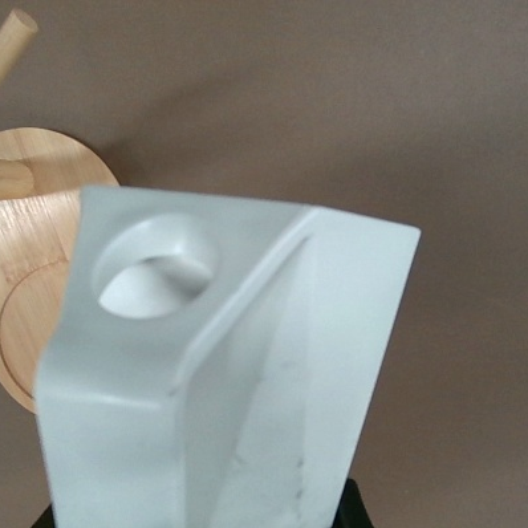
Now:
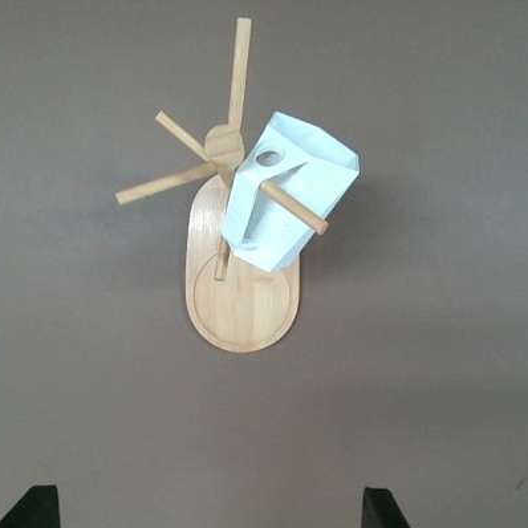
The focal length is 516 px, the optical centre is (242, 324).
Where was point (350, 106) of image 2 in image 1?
out of view
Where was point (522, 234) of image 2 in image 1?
[489, 99]
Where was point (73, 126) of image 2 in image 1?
out of view
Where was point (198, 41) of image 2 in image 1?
out of view
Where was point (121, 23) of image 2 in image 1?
out of view
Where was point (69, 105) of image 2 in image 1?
out of view
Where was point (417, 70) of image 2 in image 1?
out of view
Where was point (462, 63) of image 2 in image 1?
out of view
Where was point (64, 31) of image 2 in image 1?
out of view
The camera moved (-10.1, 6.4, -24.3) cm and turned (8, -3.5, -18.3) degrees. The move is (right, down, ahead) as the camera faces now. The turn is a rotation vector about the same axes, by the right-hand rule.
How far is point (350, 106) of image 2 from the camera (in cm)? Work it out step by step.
In image 1: out of view, so can't triangulate
Estimated depth: about 59.9 cm
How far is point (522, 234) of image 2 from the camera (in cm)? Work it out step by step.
In image 1: (489, 99)
Lens distortion: small
With the camera's turn undone = (489, 99) rotated by (-8, 3.5, 18.3) degrees = (565, 265)
Parallax in x = 565 - 522 = 43 px
Pixels from centre = 565 - 242 = 323 px
Depth = (focal length * move right - pixels from centre * move ahead) / parallax = (516 * (-10.1) - 323 * (-24.3)) / 43 = (-5211.6 - (-7848.9)) / 43 = 2637.3 / 43 = 61.3 cm
